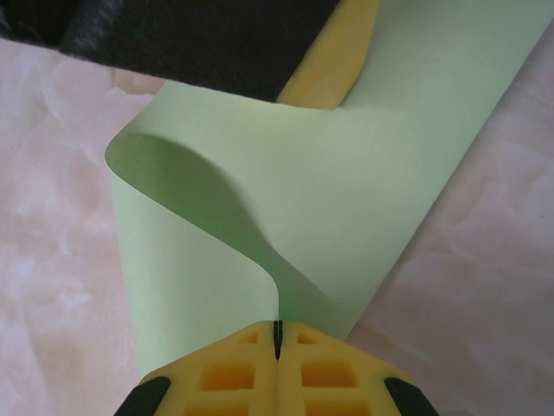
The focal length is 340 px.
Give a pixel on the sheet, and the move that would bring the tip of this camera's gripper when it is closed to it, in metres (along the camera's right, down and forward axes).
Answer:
[363, 191], offset (0.024, -0.041, 0.002)

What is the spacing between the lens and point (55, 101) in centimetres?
13.8

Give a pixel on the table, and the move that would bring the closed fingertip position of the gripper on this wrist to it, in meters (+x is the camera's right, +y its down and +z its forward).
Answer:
(52, 217), offset (-0.090, -0.033, 0.040)

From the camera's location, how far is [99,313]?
4.84 inches

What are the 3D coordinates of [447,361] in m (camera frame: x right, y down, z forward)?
(0.045, 0.039, 0.088)

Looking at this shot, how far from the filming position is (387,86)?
0.095 m

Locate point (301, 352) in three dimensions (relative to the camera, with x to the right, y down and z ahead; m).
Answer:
(0.005, 0.030, 0.073)

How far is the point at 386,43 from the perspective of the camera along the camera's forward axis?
0.316 feet

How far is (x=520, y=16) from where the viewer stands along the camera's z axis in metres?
0.089

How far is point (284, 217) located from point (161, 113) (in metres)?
0.057

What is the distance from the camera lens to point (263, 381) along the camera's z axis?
6.2 centimetres

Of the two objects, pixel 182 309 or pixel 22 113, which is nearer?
pixel 182 309

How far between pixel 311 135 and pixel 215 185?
0.111 ft

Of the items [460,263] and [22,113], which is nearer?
[460,263]

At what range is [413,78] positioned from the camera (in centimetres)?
9.3

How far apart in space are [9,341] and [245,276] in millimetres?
108

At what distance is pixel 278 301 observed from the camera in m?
0.099

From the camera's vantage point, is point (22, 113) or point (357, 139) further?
point (22, 113)

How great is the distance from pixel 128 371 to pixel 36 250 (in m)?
0.062
